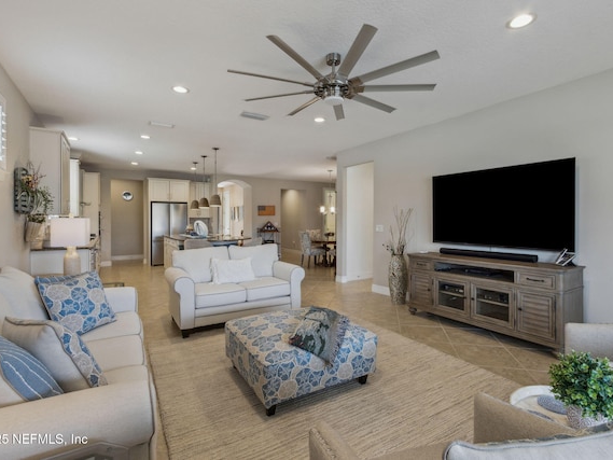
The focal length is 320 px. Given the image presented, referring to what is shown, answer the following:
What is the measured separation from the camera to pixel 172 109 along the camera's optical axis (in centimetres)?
398

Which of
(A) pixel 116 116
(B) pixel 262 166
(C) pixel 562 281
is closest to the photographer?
(C) pixel 562 281

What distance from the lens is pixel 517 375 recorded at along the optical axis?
2.58 meters

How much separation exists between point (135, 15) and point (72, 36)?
65cm

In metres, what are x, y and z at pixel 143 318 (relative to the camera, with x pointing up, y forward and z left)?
(-1.16, 4.17, 2.12)

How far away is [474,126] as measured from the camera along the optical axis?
399cm

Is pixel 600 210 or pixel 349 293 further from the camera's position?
pixel 349 293

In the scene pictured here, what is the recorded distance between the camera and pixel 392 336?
3.44m

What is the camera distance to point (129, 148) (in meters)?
6.15

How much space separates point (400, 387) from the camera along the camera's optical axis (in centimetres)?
241

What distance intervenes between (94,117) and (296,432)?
15.2ft

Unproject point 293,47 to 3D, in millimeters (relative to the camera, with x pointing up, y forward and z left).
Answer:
(1451, 2522, 101)

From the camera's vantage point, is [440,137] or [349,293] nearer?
[440,137]

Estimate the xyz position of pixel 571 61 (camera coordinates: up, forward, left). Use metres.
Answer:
(1.46, 2.70, -2.31)

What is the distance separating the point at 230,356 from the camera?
264 cm

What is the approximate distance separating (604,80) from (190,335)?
4.86 metres

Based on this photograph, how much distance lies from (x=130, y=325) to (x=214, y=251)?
74.8 inches

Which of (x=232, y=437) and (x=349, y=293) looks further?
(x=349, y=293)

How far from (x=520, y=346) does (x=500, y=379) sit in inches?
36.7

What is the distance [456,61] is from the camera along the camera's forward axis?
8.89 ft

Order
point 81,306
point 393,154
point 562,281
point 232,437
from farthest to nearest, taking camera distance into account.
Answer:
point 393,154, point 562,281, point 81,306, point 232,437

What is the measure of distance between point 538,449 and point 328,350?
167 cm

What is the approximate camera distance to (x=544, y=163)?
3.21m
